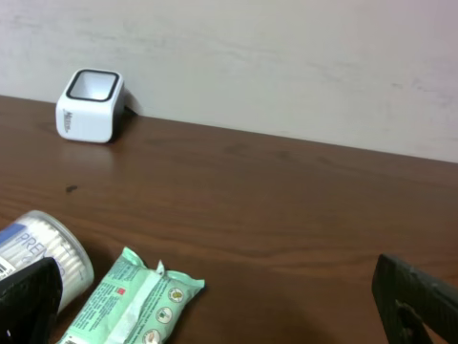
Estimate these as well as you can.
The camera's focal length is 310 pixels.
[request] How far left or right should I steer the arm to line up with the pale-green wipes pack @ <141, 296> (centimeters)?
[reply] Looks like 5.5 cm left.
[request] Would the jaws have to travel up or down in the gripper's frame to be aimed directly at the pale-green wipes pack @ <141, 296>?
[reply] It's down.
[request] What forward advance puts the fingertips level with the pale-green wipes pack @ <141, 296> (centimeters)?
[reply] I'd say 10.4 cm.
